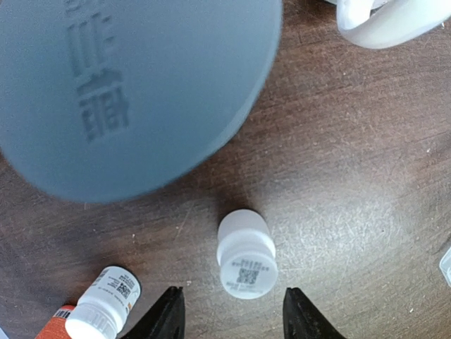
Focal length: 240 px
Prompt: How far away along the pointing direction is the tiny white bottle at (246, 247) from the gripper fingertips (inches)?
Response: 0.5 in.

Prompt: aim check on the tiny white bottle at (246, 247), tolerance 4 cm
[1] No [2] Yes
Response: 2

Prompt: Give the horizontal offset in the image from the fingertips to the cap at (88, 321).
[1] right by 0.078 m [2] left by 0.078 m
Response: 2

